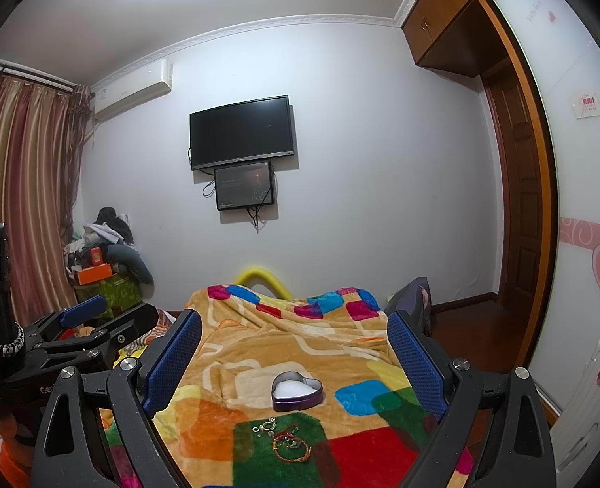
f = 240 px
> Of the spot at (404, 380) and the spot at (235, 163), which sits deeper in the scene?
spot at (235, 163)
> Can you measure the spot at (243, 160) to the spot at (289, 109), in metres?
0.47
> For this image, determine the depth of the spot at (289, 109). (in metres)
1.48
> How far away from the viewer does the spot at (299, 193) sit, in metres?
1.64
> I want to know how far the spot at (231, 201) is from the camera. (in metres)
1.58
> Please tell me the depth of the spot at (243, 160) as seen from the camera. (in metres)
1.54
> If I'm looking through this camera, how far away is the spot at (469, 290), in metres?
1.74
